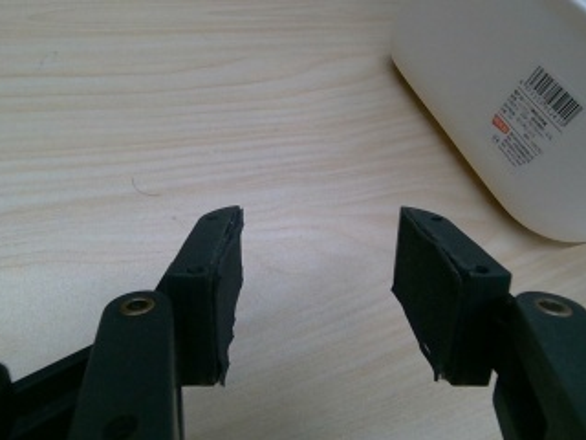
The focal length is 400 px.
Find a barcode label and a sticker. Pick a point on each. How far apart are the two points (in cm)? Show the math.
Barcode label: at (542, 85), depth ≈ 14.9 cm
Sticker: at (539, 110), depth ≈ 15.3 cm
Difference across the image ≈ 0.9 cm
Depth difference = 15.3 - 14.9 = 0.4 cm
Total distance = √(difference across the image² + depth difference²) = √(0.9² + 0.4²) = 1.0 cm
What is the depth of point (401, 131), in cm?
21.5
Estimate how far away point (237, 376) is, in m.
0.13
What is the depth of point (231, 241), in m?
0.09
